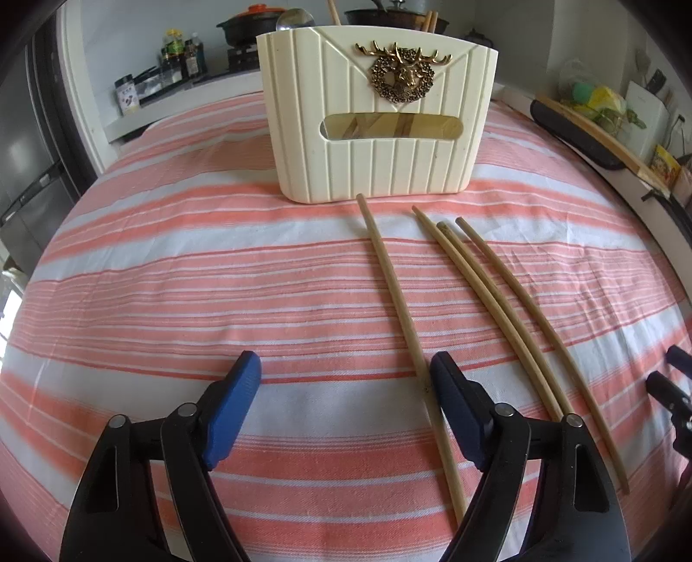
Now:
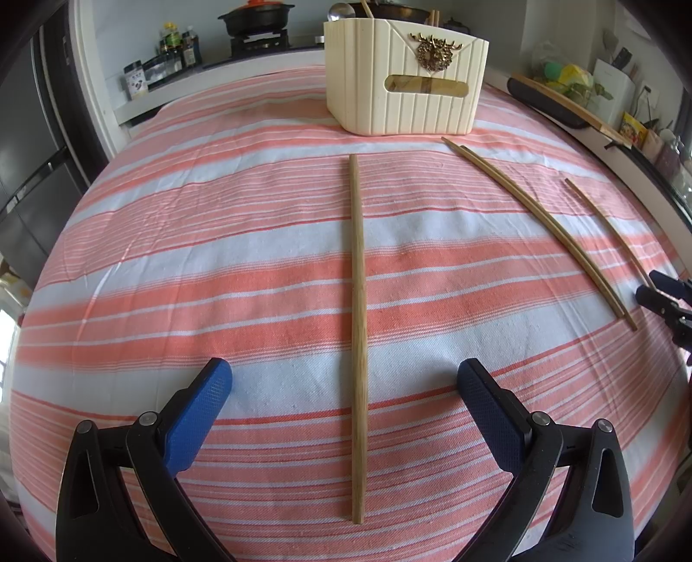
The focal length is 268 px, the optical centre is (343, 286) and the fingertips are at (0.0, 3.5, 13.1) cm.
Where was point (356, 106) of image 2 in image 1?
[286, 163]
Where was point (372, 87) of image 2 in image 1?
[302, 136]
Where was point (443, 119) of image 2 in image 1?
[421, 174]
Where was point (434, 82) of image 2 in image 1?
[414, 117]
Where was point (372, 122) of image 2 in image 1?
[309, 186]
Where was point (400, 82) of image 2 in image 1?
[365, 120]
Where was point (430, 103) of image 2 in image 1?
[399, 153]
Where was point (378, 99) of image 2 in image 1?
[313, 154]
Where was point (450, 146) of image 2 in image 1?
[422, 224]
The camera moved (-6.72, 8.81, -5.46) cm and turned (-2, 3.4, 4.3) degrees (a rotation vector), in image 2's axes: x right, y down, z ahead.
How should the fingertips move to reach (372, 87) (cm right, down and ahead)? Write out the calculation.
In image 1: (302, 136)
Lens distortion: too large to triangulate
Estimated depth: about 19.5 cm
Right of the camera: about 2.6 cm
Down from the camera: about -18.2 cm
Offset = (right, down, depth) - fingertips = (2.6, -18.2, 19.5) - (0.0, 3.5, 13.1) = (2.6, -21.7, 6.4) cm
Between the fingers? no
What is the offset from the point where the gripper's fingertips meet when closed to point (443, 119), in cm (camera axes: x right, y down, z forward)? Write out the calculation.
In image 1: (421, 174)
Lens distortion: too large to triangulate
Estimated depth: about 23.3 cm
Right of the camera: about 10.7 cm
Down from the camera: about -18.0 cm
Offset = (right, down, depth) - fingertips = (10.7, -18.0, 23.3) - (0.0, 3.5, 13.1) = (10.7, -21.5, 10.2) cm
Between the fingers? no
